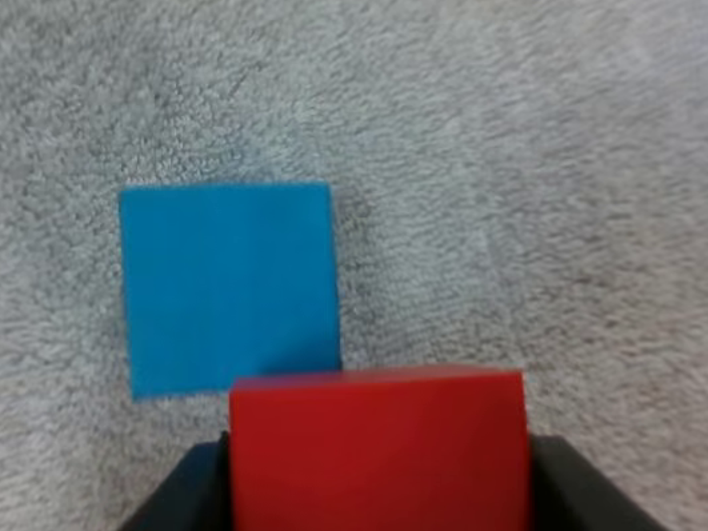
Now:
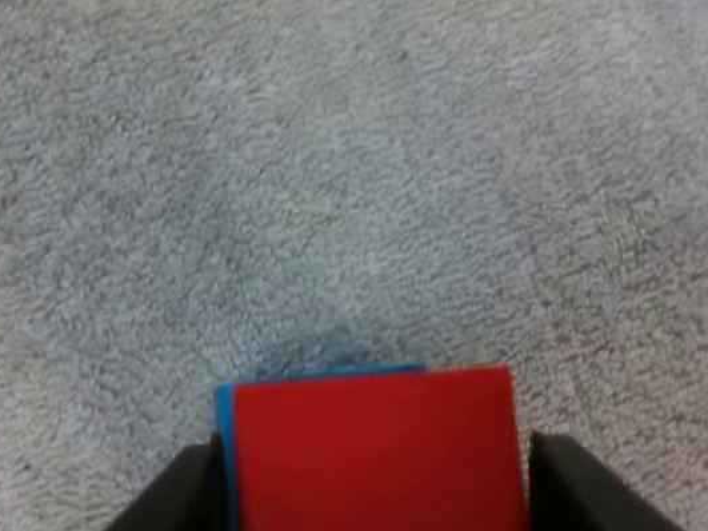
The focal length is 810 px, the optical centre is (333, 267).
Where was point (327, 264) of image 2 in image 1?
[255, 108]
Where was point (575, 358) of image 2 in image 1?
[489, 217]
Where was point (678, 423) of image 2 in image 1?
[582, 285]
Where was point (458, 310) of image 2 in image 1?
[380, 163]
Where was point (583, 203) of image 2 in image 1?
[511, 69]
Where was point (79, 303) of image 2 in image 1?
[5, 125]
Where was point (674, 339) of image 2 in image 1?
[586, 206]
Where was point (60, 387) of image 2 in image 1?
out of view
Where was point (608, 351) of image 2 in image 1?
[522, 213]
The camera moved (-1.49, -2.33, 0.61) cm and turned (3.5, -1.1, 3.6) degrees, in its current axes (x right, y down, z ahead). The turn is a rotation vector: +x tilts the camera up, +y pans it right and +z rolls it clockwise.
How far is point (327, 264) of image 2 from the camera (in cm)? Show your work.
Match in image 1: (255, 108)
Lens distortion: small
With the camera's turn undone = (255, 108) rotated by (-3.5, 1.1, -3.6) degrees = (263, 164)
Disparity in y = 164 - 264 = -100 px
Pixels from centre = 164 - 267 = -103 px
Depth = (focal length * move down - pixels from centre * move ahead) / disparity = (810 * (-2.33) - (-103) * 0.61) / (-100) = (-1887.3 - (-62.83)) / (-100) = -1824.47 / (-100) = 18.2 cm
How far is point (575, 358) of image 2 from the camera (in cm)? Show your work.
Match in image 1: (489, 217)
Lens distortion: small
With the camera's turn undone = (489, 217) rotated by (-3.5, 1.1, -3.6) degrees = (503, 256)
Disparity in y = 256 - 358 = -102 px
Pixels from centre = 256 - 267 = -11 px
Depth = (focal length * move down - pixels from centre * move ahead) / disparity = (810 * (-2.33) - (-11) * 0.61) / (-102) = (-1887.3 - (-6.71)) / (-102) = -1880.59 / (-102) = 18.4 cm
